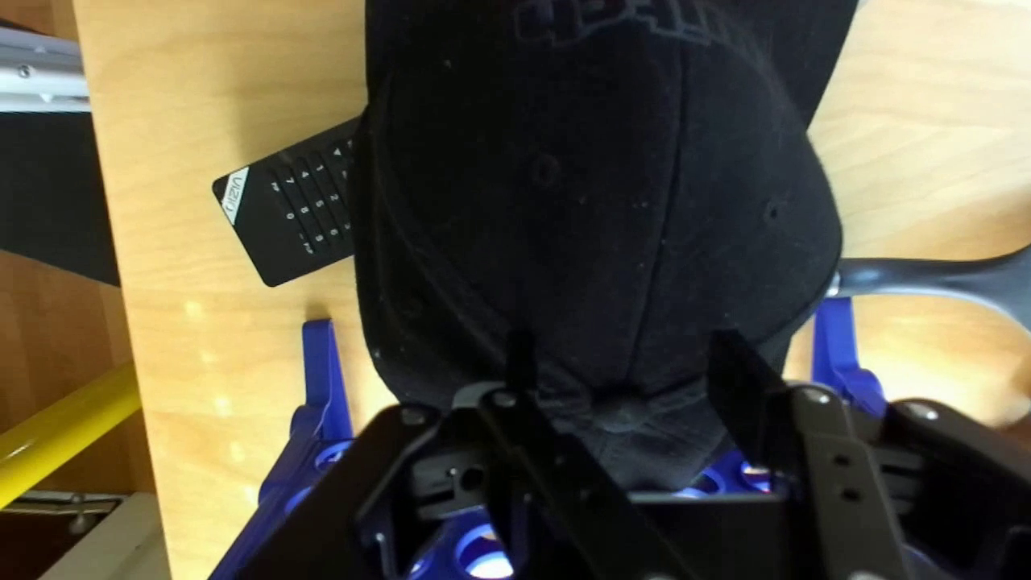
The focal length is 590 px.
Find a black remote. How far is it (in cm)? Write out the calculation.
Pixel: (294, 200)
Endpoints: (282, 149), (333, 262)
Size in the image = √((333 − 282)² + (262 − 149)²) = 124 px
Real size ≈ 5.5 cm
Depth = focal length × real size / size in the image = 590 × 5.5 / 124 = 26.2 cm
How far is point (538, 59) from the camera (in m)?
0.166
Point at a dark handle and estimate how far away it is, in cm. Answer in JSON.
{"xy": [926, 276], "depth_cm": 26.6}
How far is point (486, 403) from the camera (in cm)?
12.3
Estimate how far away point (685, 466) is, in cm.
19.0
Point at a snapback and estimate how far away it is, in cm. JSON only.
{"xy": [613, 200], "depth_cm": 15.7}
